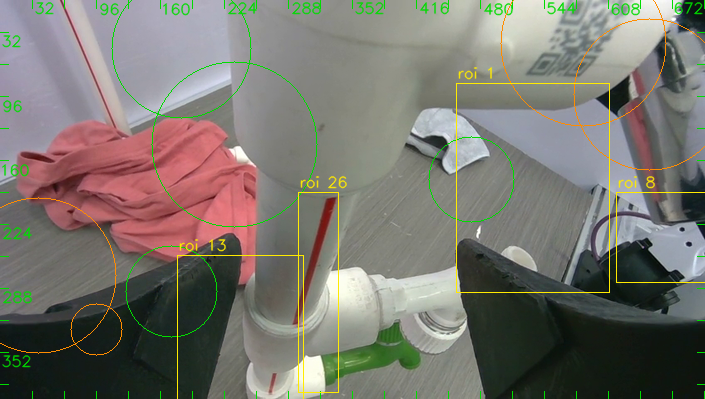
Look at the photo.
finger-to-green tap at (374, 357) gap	18.0 cm
